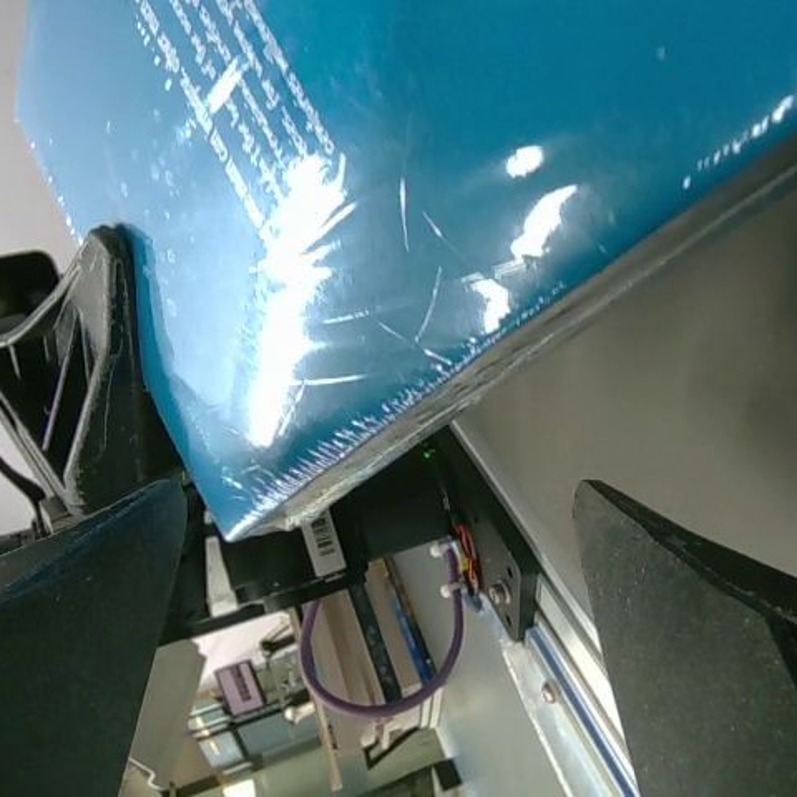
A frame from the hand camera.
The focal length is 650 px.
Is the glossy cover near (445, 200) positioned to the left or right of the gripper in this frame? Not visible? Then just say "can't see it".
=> Right
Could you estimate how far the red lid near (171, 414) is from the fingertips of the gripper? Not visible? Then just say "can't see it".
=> can't see it
